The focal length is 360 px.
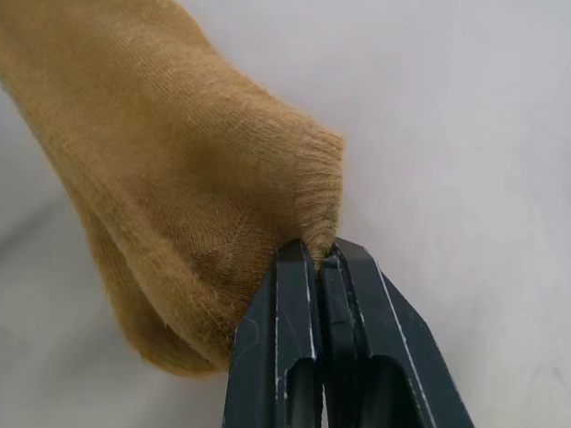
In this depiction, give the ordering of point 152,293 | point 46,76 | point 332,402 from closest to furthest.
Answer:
point 332,402 < point 152,293 < point 46,76

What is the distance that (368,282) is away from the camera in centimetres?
6.9

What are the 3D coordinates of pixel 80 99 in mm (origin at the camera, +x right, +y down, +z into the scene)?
(-69, -39, 120)

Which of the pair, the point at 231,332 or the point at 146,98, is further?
the point at 146,98

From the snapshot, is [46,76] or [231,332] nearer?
[231,332]

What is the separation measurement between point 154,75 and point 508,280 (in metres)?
0.15

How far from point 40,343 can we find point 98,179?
0.159 feet

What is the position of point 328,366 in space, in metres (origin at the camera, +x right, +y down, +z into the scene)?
(0.007, 0.026, 0.062)

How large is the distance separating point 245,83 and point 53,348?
9.6 cm

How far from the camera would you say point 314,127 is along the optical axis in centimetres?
9.6

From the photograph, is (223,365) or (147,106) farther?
(147,106)

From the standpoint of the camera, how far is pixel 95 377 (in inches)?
3.69

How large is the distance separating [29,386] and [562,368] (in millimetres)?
168

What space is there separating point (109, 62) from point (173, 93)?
0.03 meters

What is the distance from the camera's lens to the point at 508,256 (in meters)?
0.14

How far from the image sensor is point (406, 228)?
0.462 ft

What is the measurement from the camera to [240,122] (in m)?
0.10

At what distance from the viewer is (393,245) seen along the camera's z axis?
0.14 metres

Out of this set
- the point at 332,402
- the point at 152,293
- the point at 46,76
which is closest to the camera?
the point at 332,402

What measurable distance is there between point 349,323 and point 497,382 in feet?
0.29

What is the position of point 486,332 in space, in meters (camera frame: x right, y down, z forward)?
(0.071, 0.041, 0.127)

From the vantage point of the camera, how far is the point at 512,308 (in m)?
0.13

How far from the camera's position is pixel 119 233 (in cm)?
9.4
